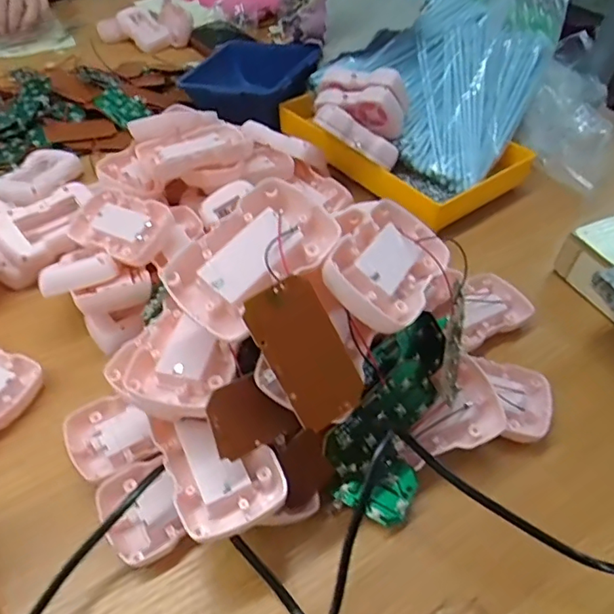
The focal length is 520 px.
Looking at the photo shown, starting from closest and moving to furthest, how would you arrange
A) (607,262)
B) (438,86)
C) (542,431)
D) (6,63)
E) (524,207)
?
1. (542,431)
2. (607,262)
3. (524,207)
4. (438,86)
5. (6,63)

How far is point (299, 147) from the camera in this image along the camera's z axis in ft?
1.587

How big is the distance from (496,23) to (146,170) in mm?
383

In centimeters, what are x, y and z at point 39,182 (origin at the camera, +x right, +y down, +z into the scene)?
(-25.5, -11.9, 49.1)

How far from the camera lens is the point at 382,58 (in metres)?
0.543

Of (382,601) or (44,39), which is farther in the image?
(44,39)

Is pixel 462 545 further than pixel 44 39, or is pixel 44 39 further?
pixel 44 39

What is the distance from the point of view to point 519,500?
307 millimetres

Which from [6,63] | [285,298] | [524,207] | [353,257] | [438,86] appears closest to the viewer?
[285,298]

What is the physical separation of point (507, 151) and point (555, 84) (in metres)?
0.102

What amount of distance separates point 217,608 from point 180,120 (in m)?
0.379

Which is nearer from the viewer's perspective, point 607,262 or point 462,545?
point 462,545

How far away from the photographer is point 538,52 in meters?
0.542

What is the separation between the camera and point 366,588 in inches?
11.28

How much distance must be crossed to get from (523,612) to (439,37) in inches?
20.34

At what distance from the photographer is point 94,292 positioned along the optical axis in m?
0.371

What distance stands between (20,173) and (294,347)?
1.323 ft

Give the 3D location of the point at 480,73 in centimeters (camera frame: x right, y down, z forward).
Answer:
(17.3, -23.4, 51.5)

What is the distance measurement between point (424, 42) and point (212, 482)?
49.0cm

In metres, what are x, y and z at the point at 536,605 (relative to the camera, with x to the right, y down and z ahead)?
(0.124, 0.161, 0.278)

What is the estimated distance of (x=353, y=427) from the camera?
0.924 feet

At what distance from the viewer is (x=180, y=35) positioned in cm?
76.2

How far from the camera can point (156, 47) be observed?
0.767 metres
